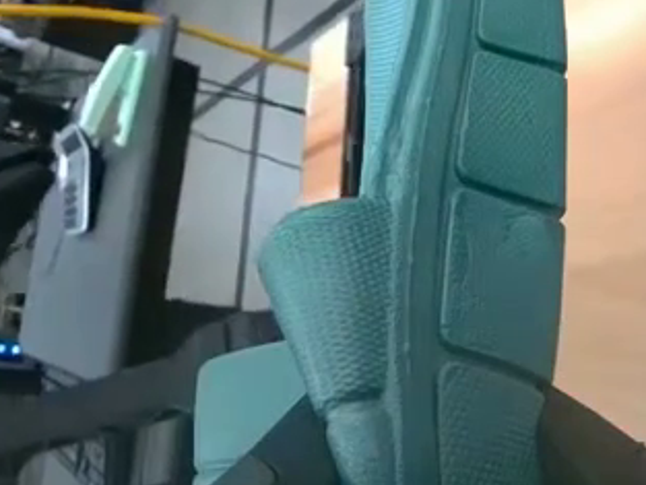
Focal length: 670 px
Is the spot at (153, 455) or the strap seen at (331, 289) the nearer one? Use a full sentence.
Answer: In the comparison between the spot at (153, 455) and the strap seen at (331, 289), the closer to the camera is the strap seen at (331, 289).
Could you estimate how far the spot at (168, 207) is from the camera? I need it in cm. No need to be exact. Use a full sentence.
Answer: The spot at (168, 207) appears at a camera distance of 83 centimetres.
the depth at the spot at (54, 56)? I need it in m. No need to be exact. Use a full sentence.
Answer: The spot at (54, 56) lies at roughly 5.34 metres from the camera.
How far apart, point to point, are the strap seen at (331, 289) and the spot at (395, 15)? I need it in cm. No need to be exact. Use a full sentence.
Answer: In the real scene, the strap seen at (331, 289) and the spot at (395, 15) are separated by 4 centimetres, point to point.
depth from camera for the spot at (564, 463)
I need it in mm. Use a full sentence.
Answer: The z-distance from the camera to the spot at (564, 463) is 71 millimetres.
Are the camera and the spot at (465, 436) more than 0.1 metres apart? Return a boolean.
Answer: false
